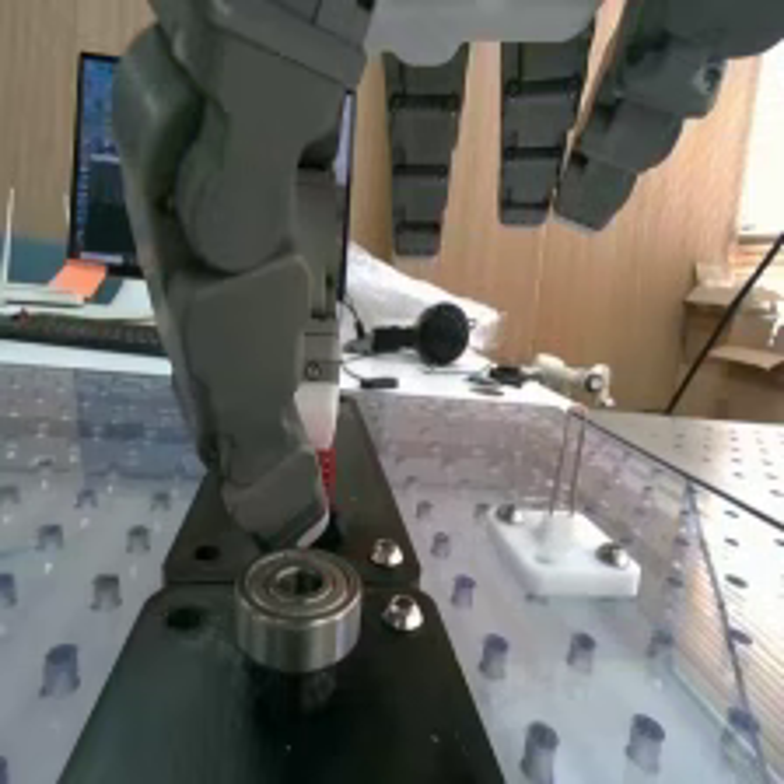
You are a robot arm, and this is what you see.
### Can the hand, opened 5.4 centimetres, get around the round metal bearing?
Yes

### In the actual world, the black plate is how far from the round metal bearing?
Around 2.3 centimetres

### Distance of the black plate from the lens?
Around 9.1 centimetres

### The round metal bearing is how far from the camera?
Around 8.3 centimetres

